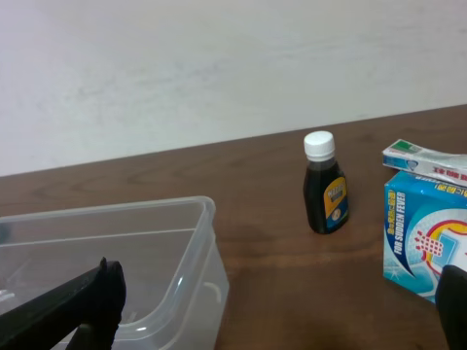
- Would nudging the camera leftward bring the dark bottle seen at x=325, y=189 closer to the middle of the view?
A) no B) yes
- A
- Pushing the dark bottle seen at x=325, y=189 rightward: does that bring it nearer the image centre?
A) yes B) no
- B
